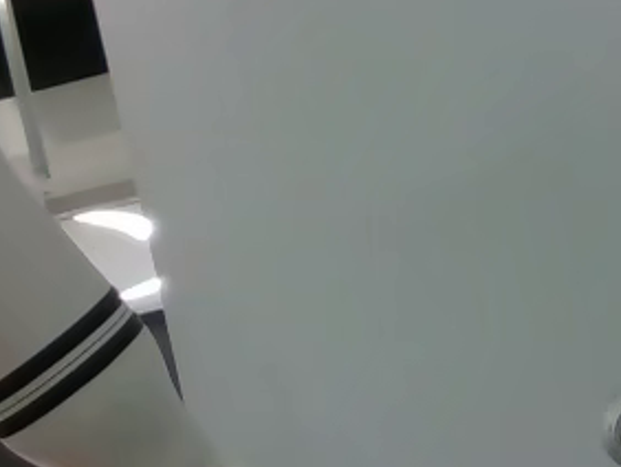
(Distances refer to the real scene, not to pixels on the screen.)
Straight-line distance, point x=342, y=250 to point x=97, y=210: 420 cm.
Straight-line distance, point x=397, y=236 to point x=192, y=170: 14 cm.
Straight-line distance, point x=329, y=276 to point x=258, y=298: 5 cm.
